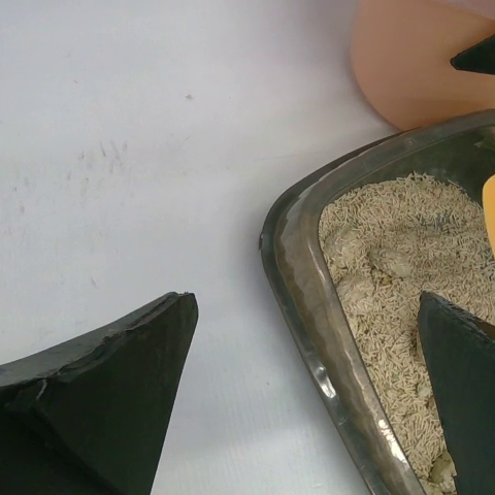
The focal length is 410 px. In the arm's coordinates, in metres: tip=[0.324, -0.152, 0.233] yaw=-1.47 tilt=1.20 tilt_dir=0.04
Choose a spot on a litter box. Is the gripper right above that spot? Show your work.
Litter box: at (468, 149)
Spot straight below the gripper: (265, 348)
Error right in the picture ≈ 0.176 m
Error up in the picture ≈ 0.177 m
Picture right, in the arm's axes = (cos(yaw), sin(yaw)) = (cos(-1.47), sin(-1.47)) = (0.101, -0.995)
Picture up, in the arm's axes = (-sin(yaw), cos(yaw)) = (0.995, 0.101)
Move = error right · picture right + error up · picture up = 0.176 · (0.101, -0.995) + 0.177 · (0.995, 0.101) = (0.194, -0.157) m
Target = tip + move = (0.324, -0.152) + (0.194, -0.157) = (0.518, -0.309) m
Length of the move = √(0.194² + (-0.157)²) = 0.250 m
Lined up (within 0.02 m)? 0.250 ≥ 0.02, so no
